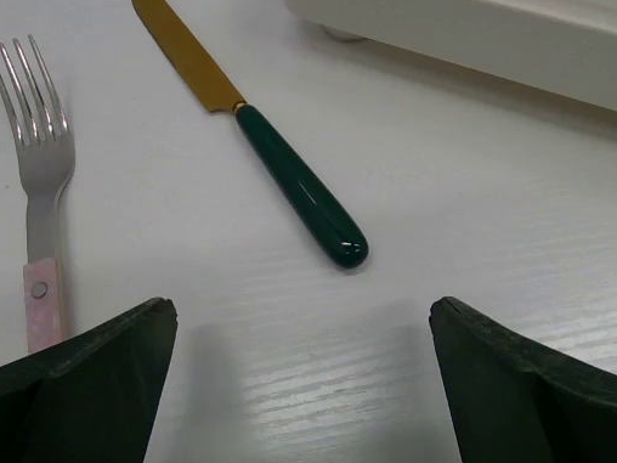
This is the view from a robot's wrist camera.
what depth is the pink handle at (44, 306) at 17.0cm
Which has the larger depth value, the dark green handle at (250, 120) or the spot at (595, 274)? the dark green handle at (250, 120)
How much distance separates the camera from the spot at (264, 144)? 18.3cm
Give me the depth of the spot at (381, 133). 18.6cm
If I'm looking through this camera, how far away is the spot at (239, 346)? 15.9cm
